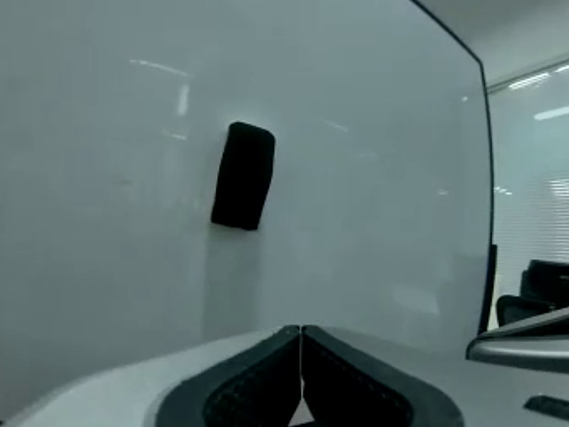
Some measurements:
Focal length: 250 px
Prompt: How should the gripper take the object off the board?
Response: Grip its sides gently, then pull straight away.

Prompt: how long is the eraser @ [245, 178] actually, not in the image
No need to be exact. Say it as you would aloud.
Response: Eleven centimetres

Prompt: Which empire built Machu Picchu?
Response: The Inca Empire built Machu Picchu.

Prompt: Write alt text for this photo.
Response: A gripper faces a glossy upright board with a dark block-shaped object on it, in an indoor room.

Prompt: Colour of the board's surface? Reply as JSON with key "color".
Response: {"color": "white"}

